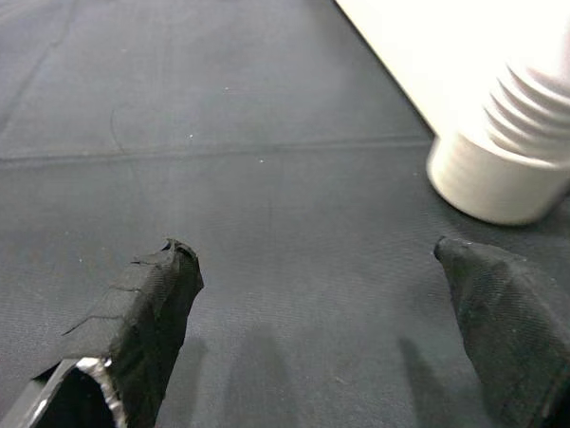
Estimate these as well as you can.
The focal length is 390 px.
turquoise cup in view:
0
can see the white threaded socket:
1
